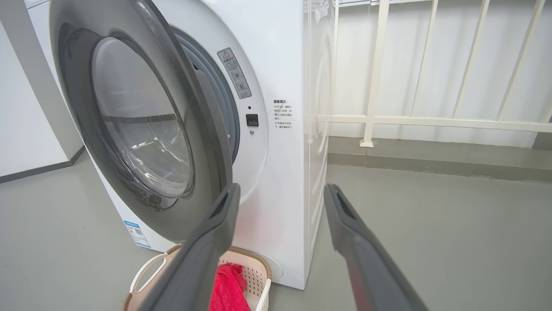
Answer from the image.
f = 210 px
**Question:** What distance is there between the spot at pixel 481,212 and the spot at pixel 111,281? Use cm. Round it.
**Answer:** 140 cm

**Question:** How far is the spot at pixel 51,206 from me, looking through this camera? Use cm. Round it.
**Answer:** 108 cm

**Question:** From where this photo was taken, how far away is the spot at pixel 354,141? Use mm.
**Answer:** 1385 mm

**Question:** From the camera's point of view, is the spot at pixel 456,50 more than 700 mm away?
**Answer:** yes

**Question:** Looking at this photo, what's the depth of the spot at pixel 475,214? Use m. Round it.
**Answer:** 0.82 m

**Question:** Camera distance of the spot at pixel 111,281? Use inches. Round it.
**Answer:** 25 in

